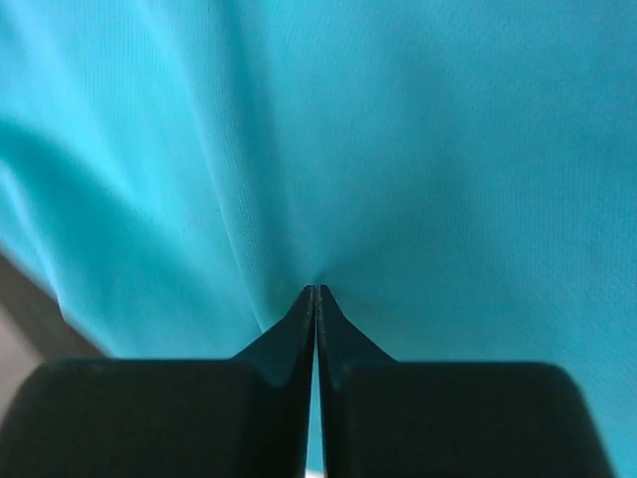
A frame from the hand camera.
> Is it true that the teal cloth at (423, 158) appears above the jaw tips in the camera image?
yes
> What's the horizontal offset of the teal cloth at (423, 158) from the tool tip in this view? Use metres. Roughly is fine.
right by 0.03 metres
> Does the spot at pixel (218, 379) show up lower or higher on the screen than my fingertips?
lower
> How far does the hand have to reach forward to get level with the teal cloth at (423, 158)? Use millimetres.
about 11 millimetres
